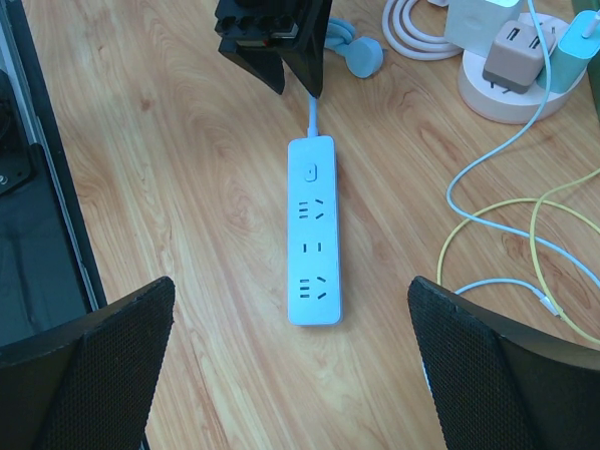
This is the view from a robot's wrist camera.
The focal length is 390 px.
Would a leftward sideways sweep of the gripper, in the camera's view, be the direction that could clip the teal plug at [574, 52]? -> no
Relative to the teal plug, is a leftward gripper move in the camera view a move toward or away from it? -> away from
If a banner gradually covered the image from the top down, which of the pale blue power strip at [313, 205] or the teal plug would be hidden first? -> the teal plug
